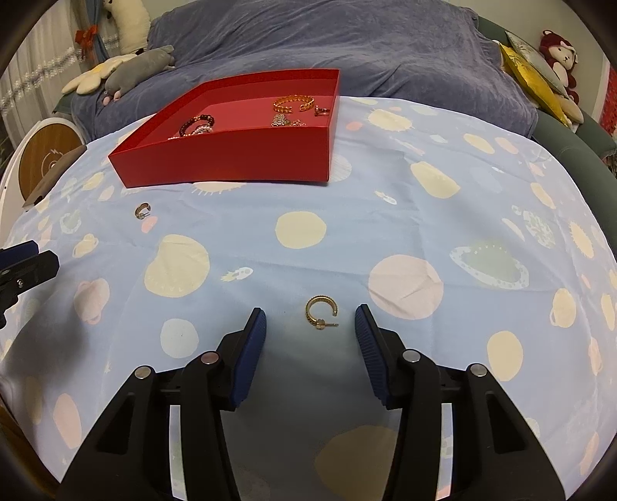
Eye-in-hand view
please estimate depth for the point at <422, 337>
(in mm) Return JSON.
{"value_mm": 114}

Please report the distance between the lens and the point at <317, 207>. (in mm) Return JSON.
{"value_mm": 176}

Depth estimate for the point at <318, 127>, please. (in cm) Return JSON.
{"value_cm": 14.7}

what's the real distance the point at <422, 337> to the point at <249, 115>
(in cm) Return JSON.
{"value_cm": 33.0}

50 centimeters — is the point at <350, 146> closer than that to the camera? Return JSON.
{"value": true}

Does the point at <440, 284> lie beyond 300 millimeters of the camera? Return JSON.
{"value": false}

